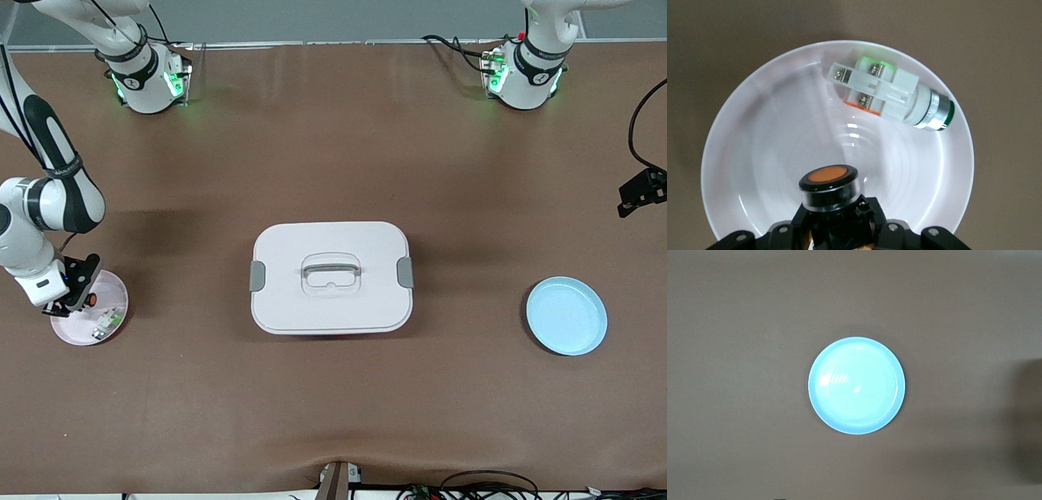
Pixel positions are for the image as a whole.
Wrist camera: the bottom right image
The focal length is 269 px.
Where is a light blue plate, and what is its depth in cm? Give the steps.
Position in the image: (856, 386)
Edge pixels: (808, 385), (905, 385)
Span in the image = 905 - 808 = 97 px
Real span ≈ 18.6 cm
Depth = focal length × real span / span in the image = 269 × 18.6 / 97 = 51.6 cm
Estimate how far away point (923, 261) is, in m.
0.518
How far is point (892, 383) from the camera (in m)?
0.526
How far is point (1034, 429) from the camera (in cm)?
54.6
